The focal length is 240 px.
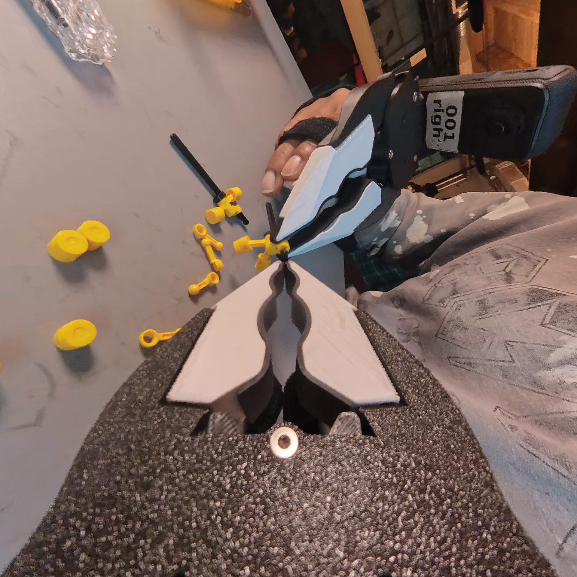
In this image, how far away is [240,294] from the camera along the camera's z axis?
0.345 feet

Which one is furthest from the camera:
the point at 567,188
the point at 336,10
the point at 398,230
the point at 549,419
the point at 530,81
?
the point at 567,188

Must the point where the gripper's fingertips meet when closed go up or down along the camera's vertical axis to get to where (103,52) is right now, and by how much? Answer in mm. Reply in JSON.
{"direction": "up", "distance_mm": 109}

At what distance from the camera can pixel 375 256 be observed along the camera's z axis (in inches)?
18.11

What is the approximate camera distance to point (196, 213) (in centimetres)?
16.1

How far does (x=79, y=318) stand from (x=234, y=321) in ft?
0.205

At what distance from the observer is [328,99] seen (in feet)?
0.645

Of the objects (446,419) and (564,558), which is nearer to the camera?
(446,419)

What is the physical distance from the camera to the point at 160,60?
0.171m

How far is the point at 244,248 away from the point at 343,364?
108 mm

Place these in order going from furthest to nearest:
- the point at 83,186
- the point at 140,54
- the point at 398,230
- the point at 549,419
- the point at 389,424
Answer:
the point at 398,230, the point at 549,419, the point at 140,54, the point at 83,186, the point at 389,424

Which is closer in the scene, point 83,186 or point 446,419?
point 446,419

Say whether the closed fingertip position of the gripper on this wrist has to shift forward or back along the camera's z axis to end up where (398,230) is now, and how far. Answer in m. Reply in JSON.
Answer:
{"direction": "forward", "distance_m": 0.244}

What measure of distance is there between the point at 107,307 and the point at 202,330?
0.051 metres

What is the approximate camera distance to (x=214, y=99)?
0.214 meters

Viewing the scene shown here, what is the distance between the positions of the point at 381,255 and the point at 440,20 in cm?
655.0

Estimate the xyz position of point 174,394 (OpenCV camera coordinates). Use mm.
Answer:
(-31, 29, 65)

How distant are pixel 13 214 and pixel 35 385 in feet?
0.203

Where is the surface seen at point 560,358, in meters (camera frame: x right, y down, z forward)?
(0.222, 0.057, 0.198)

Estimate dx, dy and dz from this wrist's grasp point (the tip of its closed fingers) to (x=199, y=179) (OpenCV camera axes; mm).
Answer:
(-63, -63, 19)

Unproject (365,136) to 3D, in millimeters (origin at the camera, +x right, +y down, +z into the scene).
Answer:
(51, -100, 159)

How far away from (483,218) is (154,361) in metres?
0.407

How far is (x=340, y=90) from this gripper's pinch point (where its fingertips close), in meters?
0.154

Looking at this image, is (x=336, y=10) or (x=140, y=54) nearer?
(x=140, y=54)

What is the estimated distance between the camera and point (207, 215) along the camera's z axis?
0.163 m

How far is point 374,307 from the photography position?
0.316 meters

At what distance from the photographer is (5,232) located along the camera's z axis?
3.35 inches
